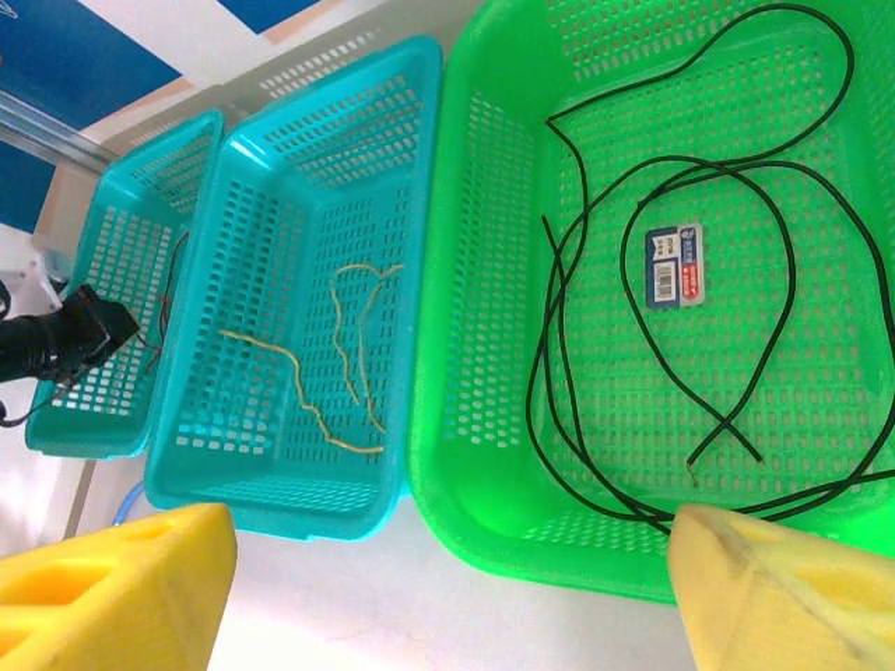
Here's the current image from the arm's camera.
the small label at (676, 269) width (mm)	33
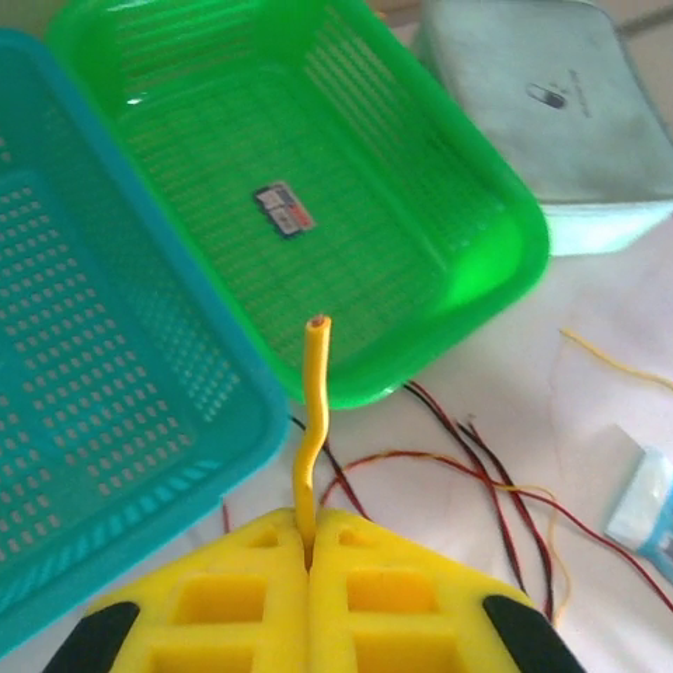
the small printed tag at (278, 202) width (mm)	32
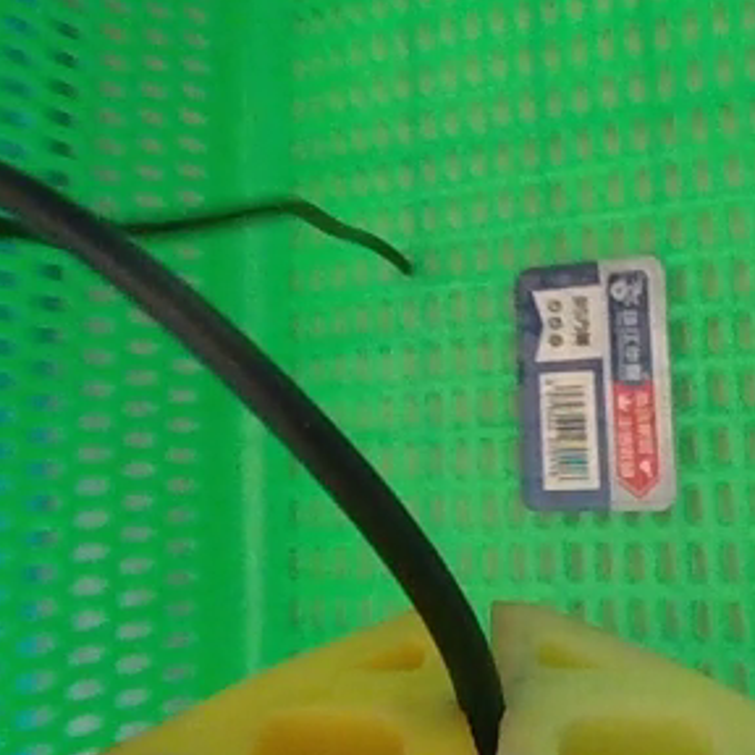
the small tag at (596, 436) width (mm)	34
